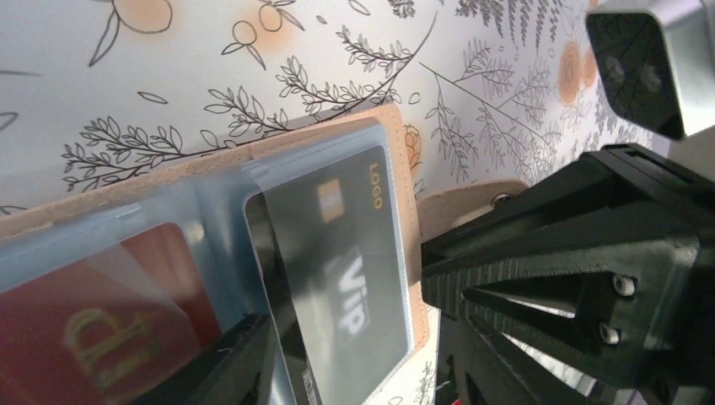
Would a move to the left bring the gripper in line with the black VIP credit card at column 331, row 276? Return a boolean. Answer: True
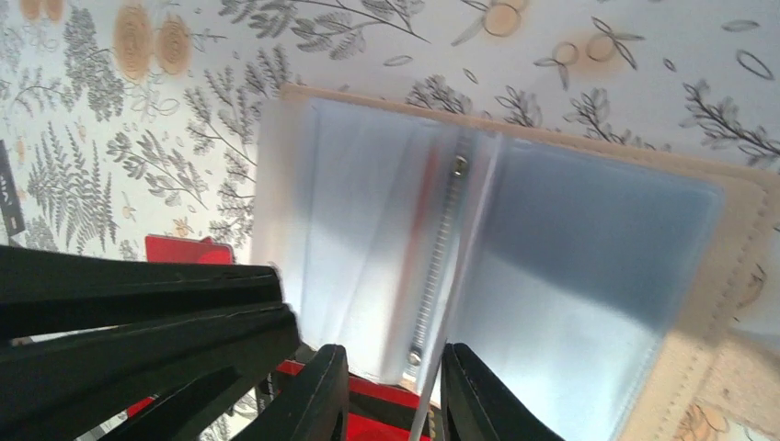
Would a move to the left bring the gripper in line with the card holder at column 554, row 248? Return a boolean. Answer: False
